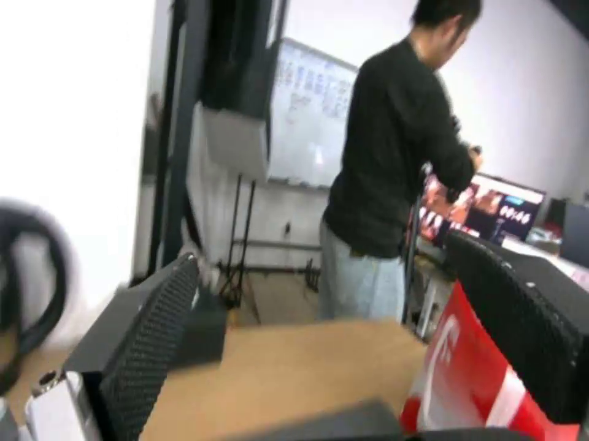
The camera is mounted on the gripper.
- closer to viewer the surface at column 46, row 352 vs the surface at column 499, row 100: surface at column 46, row 352
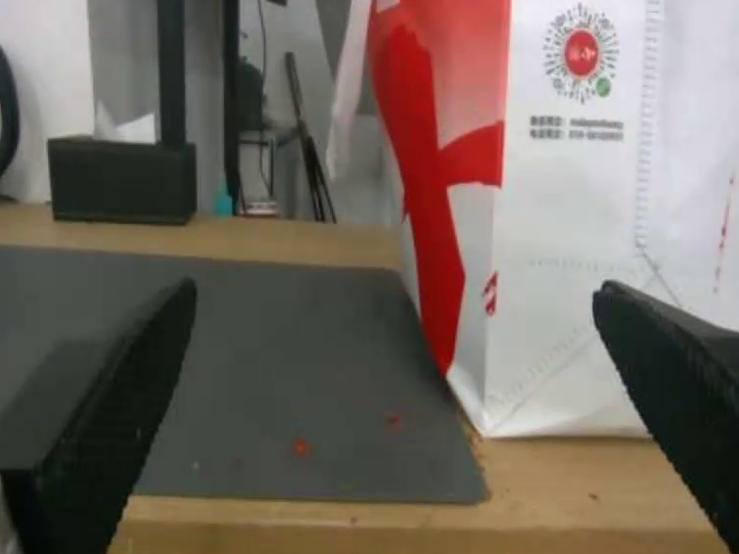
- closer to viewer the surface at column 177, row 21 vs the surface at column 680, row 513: surface at column 680, row 513
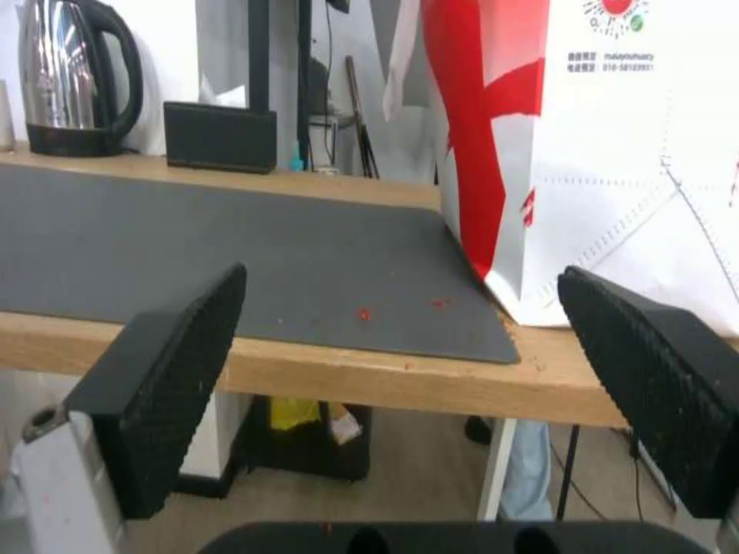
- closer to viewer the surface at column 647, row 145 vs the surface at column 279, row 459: surface at column 647, row 145
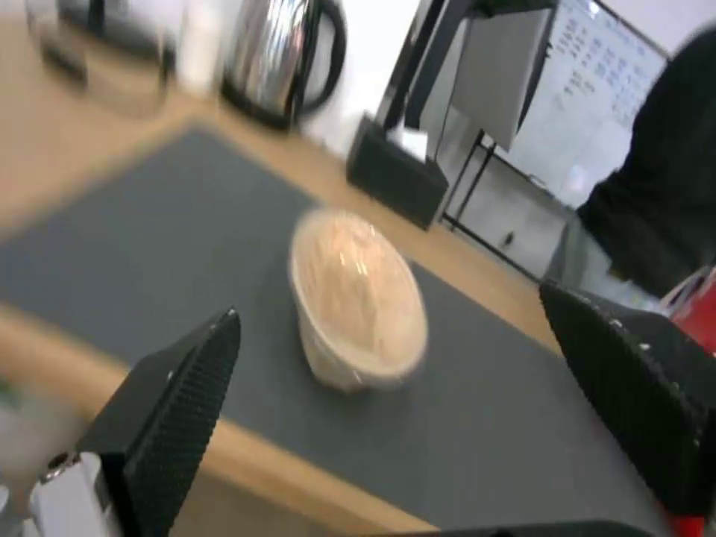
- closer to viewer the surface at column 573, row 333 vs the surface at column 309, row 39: surface at column 573, row 333
